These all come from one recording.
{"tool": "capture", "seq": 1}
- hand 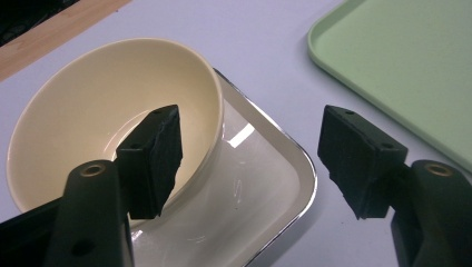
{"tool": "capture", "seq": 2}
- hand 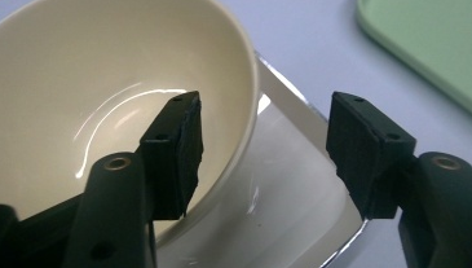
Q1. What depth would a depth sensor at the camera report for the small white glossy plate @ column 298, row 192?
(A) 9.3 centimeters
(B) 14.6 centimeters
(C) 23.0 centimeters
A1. B

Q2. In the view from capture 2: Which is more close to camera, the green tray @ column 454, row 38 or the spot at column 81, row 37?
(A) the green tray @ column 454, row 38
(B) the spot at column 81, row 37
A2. B

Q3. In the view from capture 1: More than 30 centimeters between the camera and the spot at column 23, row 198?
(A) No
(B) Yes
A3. A

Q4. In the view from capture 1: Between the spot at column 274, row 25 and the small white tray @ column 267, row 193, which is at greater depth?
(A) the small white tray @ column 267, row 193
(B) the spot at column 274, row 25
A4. B

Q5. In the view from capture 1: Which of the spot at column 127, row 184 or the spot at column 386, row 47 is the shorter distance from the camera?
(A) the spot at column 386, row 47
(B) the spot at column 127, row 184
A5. B

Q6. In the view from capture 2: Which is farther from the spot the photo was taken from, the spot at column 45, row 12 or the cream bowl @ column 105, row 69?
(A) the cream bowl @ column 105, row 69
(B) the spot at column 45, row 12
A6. A

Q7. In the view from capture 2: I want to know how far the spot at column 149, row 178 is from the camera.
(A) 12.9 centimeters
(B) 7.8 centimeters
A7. B

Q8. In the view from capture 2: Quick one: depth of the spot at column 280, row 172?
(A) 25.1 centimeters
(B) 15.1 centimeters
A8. B

